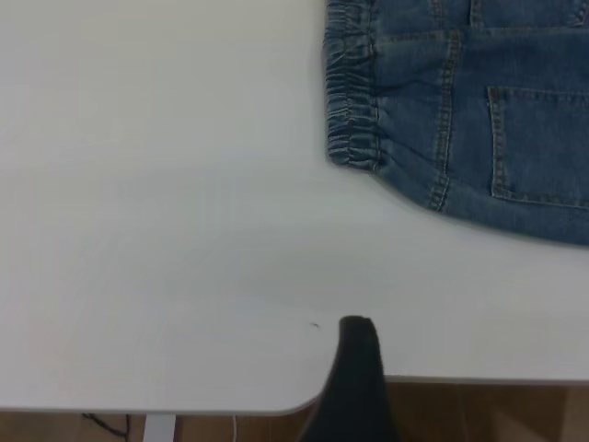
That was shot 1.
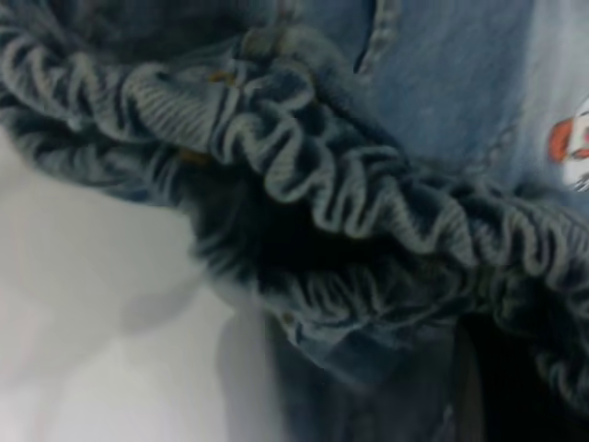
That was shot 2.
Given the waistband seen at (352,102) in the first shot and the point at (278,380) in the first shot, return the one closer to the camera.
point at (278,380) in the first shot
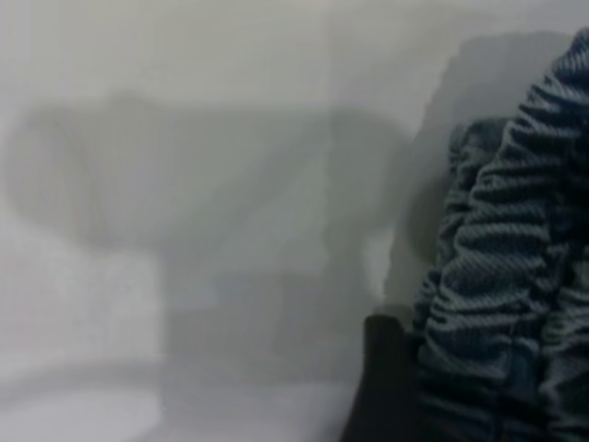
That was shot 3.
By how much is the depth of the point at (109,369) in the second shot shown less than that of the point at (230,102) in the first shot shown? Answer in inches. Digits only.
14.1
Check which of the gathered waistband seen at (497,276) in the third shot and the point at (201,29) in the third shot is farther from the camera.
point at (201,29) in the third shot
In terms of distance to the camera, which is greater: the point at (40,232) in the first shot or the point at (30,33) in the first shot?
point at (30,33) in the first shot
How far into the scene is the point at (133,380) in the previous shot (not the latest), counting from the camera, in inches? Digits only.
5.9
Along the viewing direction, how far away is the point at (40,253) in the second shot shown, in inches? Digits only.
5.2
